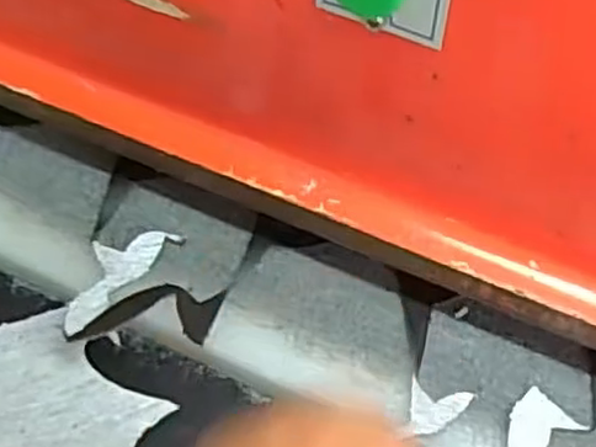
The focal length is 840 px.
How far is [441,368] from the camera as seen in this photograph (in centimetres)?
47.5

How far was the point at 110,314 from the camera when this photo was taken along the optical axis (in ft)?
1.627

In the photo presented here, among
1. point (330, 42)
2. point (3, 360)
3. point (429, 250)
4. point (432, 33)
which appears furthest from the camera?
point (330, 42)

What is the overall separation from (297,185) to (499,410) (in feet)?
0.564

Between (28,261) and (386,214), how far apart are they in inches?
8.90

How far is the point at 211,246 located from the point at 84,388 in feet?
0.373

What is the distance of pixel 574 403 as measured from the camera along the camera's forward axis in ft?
1.519

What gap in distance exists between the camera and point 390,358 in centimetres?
48.0

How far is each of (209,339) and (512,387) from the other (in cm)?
17.7

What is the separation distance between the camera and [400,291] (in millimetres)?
502

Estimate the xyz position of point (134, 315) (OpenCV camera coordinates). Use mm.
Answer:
(-95, 55, 497)

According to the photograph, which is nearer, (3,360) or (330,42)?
(3,360)

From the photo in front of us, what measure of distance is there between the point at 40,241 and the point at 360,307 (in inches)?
7.96

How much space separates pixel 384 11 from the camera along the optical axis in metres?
0.332

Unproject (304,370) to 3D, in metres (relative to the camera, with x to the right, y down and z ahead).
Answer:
(0.004, 0.084, 0.476)

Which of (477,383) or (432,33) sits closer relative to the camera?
(432,33)

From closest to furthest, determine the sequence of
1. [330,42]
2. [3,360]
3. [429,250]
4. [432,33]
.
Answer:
[432,33], [429,250], [3,360], [330,42]

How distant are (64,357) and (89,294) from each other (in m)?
0.050

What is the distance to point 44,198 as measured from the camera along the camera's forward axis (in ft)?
1.765

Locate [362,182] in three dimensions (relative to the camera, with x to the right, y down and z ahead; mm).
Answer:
(38, -23, 484)

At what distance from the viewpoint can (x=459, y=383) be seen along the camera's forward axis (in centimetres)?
47.0

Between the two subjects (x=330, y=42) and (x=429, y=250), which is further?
(x=330, y=42)

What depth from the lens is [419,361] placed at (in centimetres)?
47.7
